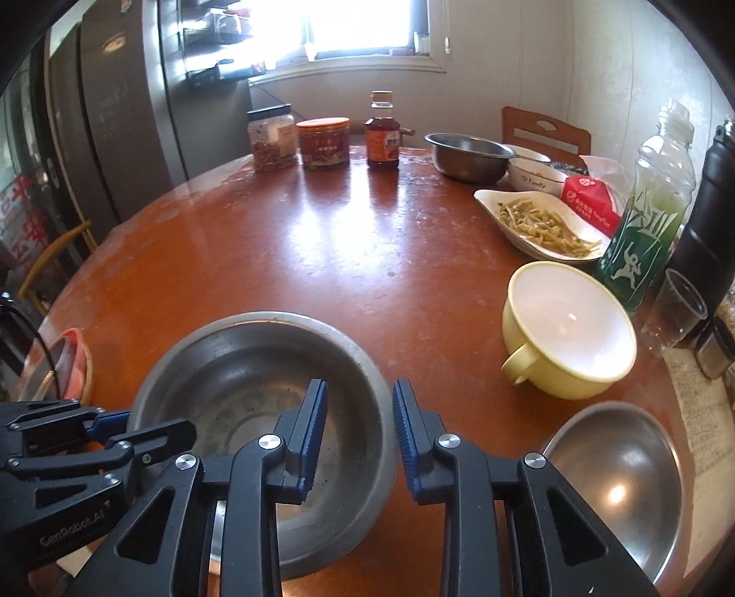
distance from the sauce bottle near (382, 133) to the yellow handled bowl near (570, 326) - 41.9 centimeters.
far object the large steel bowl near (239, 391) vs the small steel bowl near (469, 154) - The small steel bowl.
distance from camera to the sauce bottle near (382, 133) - 41.7 centimeters.
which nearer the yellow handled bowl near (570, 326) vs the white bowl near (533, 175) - The yellow handled bowl.
